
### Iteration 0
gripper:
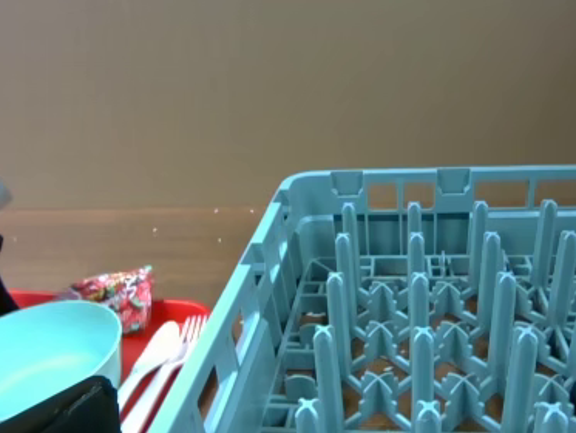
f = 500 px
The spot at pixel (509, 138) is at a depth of 55.8 centimeters.

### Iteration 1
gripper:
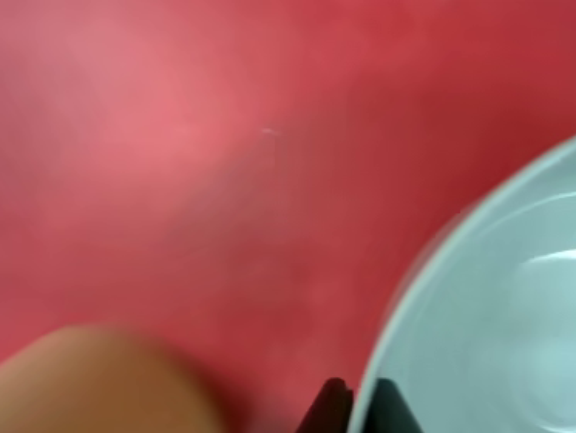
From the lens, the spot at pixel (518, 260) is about 11.4 centimeters away.
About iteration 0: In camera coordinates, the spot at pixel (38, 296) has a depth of 50.2 centimeters.
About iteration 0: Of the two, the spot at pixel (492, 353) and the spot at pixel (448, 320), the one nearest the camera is the spot at pixel (492, 353).
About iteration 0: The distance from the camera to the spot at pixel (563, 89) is 52.2 centimeters.
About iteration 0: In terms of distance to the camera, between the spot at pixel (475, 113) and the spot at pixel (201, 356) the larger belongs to the spot at pixel (475, 113).
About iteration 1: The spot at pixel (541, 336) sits 11.6 centimeters from the camera.
